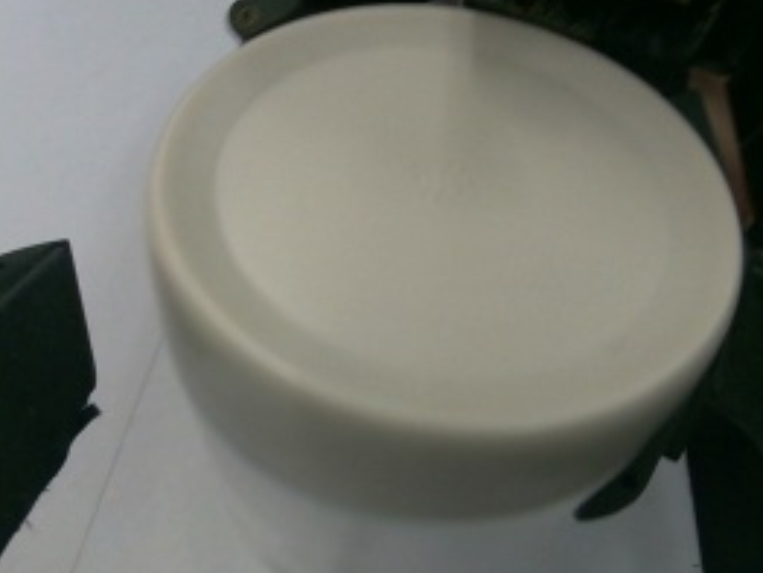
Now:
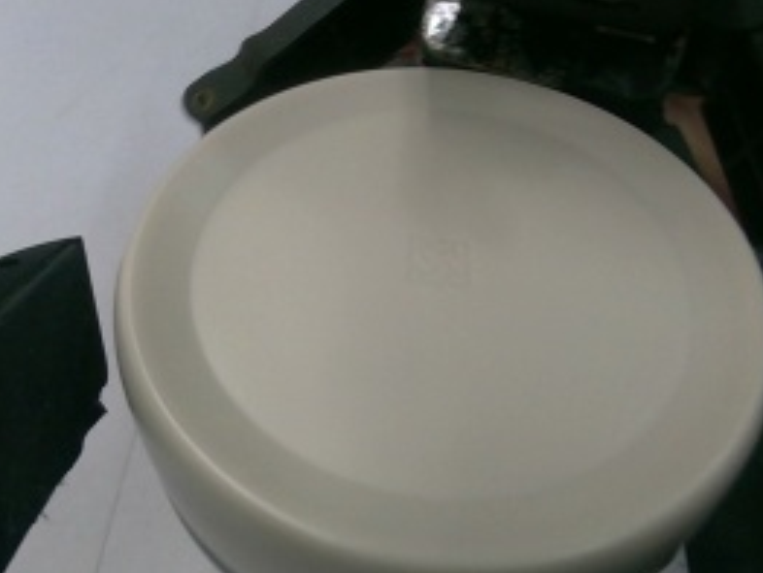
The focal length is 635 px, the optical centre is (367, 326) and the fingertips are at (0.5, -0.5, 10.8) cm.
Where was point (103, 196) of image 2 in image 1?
[121, 166]
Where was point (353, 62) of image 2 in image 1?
out of view
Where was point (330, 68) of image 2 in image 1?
out of view
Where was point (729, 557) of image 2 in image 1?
out of view
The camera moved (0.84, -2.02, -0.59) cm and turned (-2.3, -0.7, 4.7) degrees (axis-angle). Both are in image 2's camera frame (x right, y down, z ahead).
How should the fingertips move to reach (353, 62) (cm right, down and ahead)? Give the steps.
In image 1: out of view, so can't triangulate
Depth: about 14.0 cm
Right of the camera = (x - centre x) * depth / focal length = (353 - 367) * 14.0 / 635 = -0.3 cm
Down from the camera = (y - centre y) * depth / focal length = (62 - 326) * 14.0 / 635 = -5.8 cm
From the fingertips = (right, down, depth) - fingertips = (-0.3, -5.8, 14.0) - (0.5, -0.5, 10.8) = (-0.8, -5.3, 3.2) cm
If I closed now, would that point be between the fingertips? no
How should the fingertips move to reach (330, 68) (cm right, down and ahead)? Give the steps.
In image 1: out of view, so can't triangulate
Depth: about 13.9 cm
Right of the camera = (x - centre x) * depth / focal length = (330 - 367) * 13.9 / 635 = -0.8 cm
Down from the camera = (y - centre y) * depth / focal length = (68 - 326) * 13.9 / 635 = -5.6 cm
From the fingertips = (right, down, depth) - fingertips = (-0.8, -5.6, 13.9) - (0.5, -0.5, 10.8) = (-1.3, -5.1, 3.1) cm
If I closed now, would that point be between the fingertips? no
